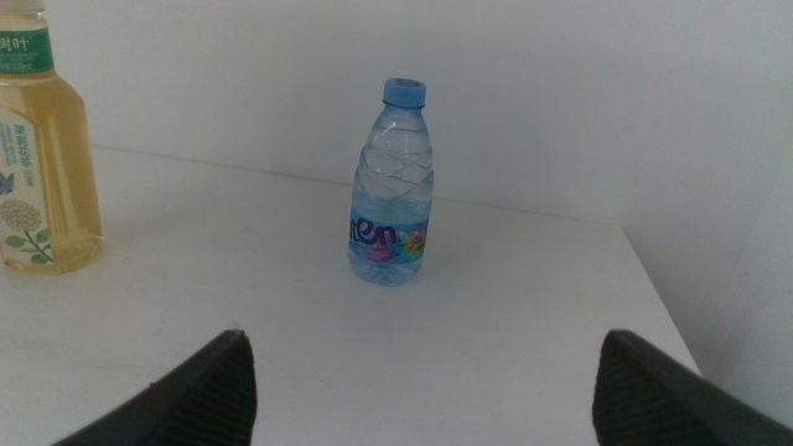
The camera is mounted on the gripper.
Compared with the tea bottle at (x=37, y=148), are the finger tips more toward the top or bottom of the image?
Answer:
bottom
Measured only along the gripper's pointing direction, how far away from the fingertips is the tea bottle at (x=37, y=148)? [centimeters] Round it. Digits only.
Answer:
27
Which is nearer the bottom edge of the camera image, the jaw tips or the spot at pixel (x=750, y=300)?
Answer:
the jaw tips
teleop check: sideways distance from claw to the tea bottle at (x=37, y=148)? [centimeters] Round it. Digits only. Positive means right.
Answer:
-25
